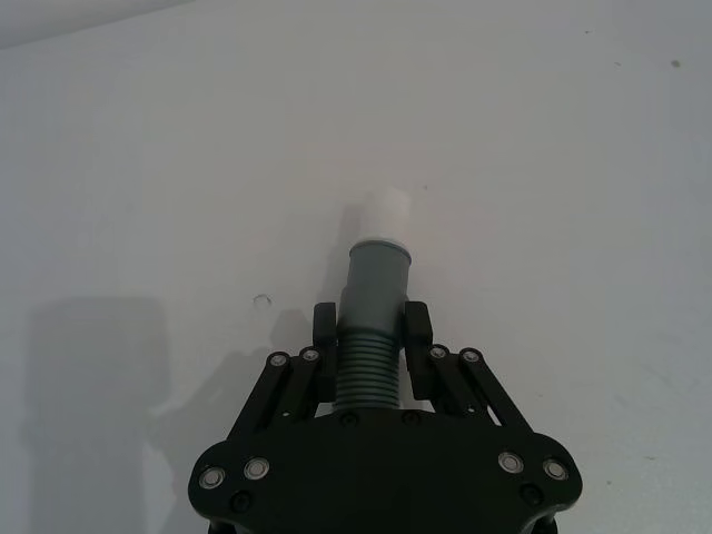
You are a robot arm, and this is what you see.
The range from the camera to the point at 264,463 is 99 mm.
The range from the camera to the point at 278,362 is 144 mm.
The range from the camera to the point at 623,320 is 183 mm.
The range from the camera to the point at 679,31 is 259 mm.
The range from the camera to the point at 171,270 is 207 mm.
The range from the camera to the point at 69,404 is 188 mm.
